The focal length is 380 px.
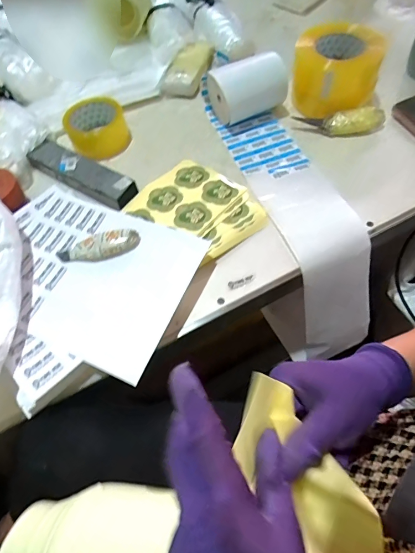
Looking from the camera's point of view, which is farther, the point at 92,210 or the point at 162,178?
the point at 162,178

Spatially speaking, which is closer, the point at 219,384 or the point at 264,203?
the point at 264,203

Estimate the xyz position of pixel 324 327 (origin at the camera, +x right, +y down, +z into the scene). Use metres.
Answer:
(0.174, 0.076, 0.558)

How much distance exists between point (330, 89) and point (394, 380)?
0.497m

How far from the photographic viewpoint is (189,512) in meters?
0.217

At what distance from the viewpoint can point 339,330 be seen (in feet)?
1.925

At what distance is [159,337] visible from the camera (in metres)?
0.456

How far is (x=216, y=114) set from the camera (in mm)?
659

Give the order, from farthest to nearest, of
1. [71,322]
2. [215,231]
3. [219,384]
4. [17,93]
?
[219,384]
[17,93]
[215,231]
[71,322]

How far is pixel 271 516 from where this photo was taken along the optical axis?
0.729 ft

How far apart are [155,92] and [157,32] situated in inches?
5.84

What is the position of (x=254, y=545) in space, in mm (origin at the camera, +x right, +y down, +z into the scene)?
(25, 142, 198)

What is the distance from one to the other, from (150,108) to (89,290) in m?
0.381

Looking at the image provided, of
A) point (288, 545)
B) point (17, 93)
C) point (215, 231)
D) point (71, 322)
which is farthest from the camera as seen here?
point (17, 93)

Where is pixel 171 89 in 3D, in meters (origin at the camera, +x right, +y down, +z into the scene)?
(-0.067, -0.345, 0.696)

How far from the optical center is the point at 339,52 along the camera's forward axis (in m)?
0.646

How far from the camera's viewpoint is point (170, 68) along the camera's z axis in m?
0.699

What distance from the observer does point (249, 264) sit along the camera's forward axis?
0.508 metres

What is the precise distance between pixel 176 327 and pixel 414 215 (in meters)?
0.392

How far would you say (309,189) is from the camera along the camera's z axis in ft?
1.874

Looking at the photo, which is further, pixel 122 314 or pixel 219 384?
pixel 219 384

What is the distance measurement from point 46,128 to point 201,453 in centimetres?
60.8
